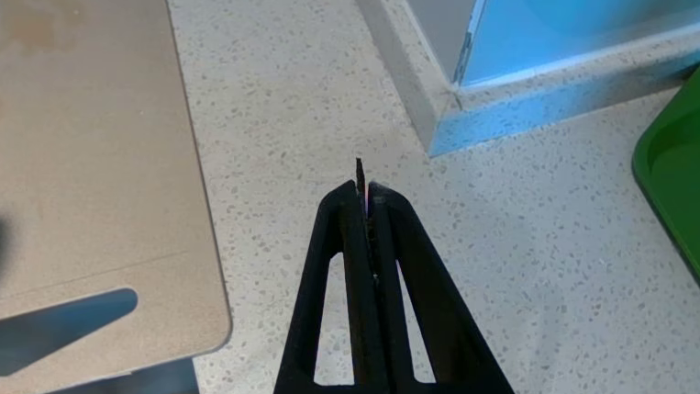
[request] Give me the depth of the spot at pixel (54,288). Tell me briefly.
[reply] Around 33.7 cm.
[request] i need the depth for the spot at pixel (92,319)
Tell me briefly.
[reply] Close to 33.4 cm.
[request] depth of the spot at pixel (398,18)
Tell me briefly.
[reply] 37.6 cm, roughly.
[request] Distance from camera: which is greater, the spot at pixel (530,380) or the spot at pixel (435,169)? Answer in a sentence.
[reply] The spot at pixel (435,169) is farther.
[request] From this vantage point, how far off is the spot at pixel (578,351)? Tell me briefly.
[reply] 33.0 cm, roughly.
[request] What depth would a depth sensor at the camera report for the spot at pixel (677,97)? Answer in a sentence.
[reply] It's 38.0 cm away.
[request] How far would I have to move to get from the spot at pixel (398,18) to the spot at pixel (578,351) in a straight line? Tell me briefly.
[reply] Around 22.4 cm.
